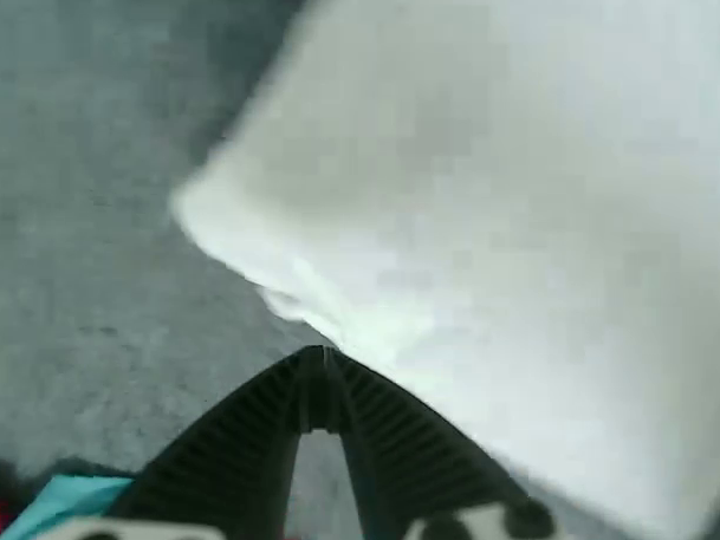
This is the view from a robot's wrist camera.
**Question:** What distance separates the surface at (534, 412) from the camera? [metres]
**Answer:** It's about 0.209 metres away.

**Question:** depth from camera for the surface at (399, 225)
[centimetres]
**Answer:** I'd say 20.2 centimetres.

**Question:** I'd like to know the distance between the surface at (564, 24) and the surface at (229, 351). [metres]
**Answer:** About 0.176 metres.

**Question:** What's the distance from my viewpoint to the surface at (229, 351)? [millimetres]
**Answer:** Estimated at 228 millimetres.

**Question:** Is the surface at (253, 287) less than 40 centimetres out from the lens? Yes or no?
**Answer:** yes

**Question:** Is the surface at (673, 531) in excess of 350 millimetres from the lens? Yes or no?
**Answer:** no

